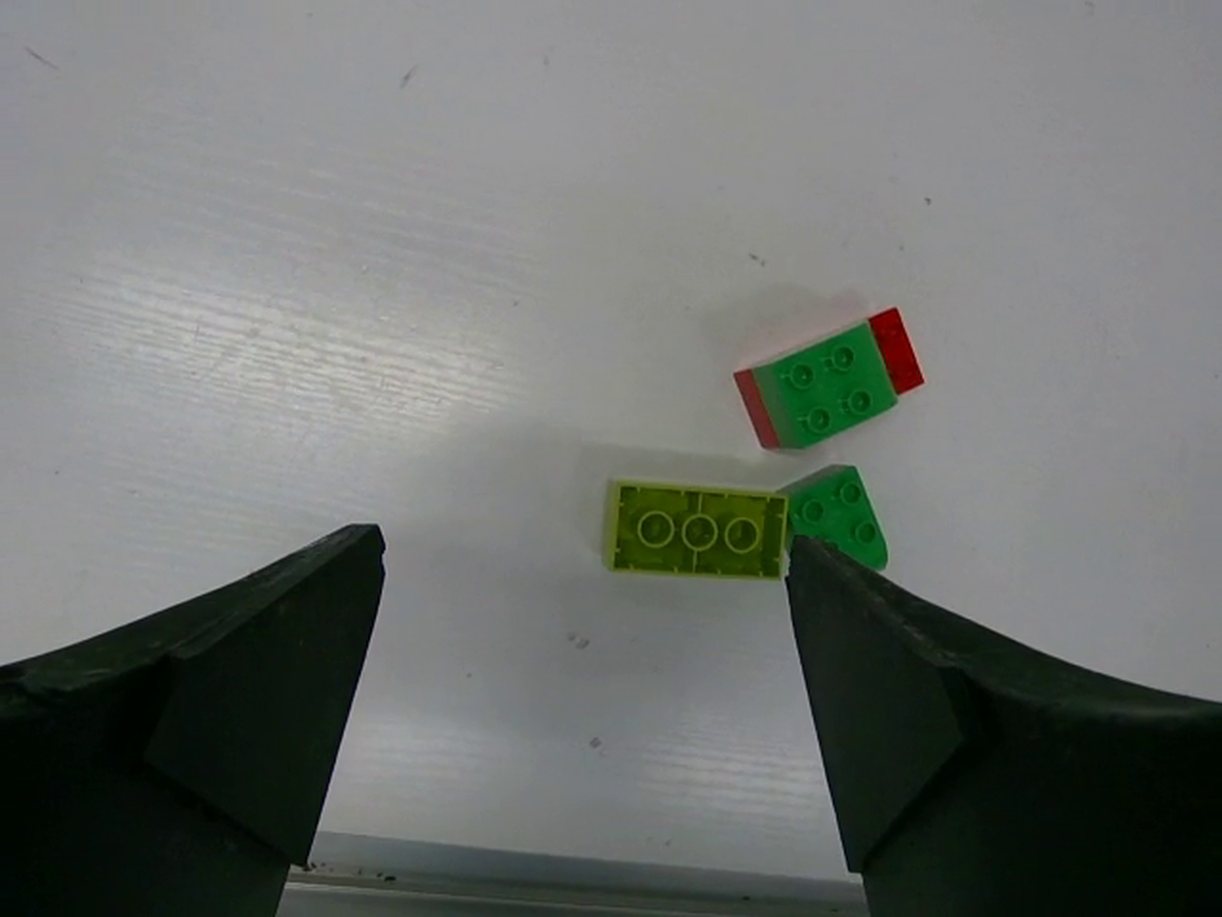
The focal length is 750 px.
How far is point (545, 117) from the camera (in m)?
0.272
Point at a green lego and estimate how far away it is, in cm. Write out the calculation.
Position in the image: (676, 530)
Opposite edges: (693, 573), (698, 487)
Apparent span = √((698 - 693)² + (573 - 487)²) = 86 px
Actual span ≈ 3.1 cm
Distance from the camera = focal length × actual span / apparent span = 750 × 3.1 / 86 = 27.0 cm
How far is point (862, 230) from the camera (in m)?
0.296
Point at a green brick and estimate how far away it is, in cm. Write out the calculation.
Position in the image: (829, 386)
Opposite edges: (768, 412), (884, 365)
Apparent span = √((884 - 768)² + (412 - 365)²) = 125 px
Actual span ≈ 4.4 cm
Distance from the camera = focal length × actual span / apparent span = 750 × 4.4 / 125 = 26.4 cm
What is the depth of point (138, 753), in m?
0.075
